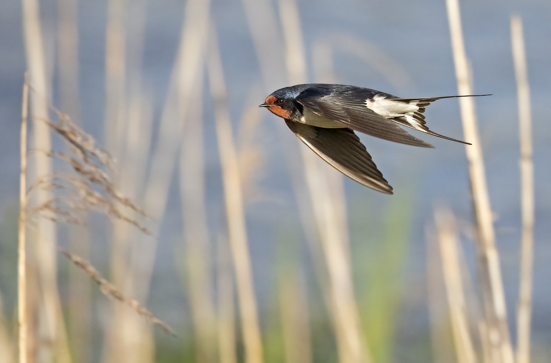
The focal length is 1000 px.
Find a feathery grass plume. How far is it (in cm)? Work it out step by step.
Pixel: (81, 181)
Edge pixels: (30, 88), (146, 234)
Span in pixels = sqrt((146 - 30)^2 + (234 - 88)^2) = 186 px
Physical span: about 16.0 cm
Depth = focal length * physical span / span in pixels = 1000 * 16.0 / 186 = 86.0 cm
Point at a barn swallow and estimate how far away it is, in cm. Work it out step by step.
Pixel: (348, 116)
Edge pixels: (259, 106), (469, 144)
Span in pixels = sqrt((469 - 259)^2 + (144 - 106)^2) = 213 px
Physical span: about 15.5 cm
Depth = focal length * physical span / span in pixels = 1000 * 15.5 / 213 = 72.8 cm
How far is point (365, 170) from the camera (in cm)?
72.2
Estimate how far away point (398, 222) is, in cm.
128.6
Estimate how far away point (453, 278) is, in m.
1.281
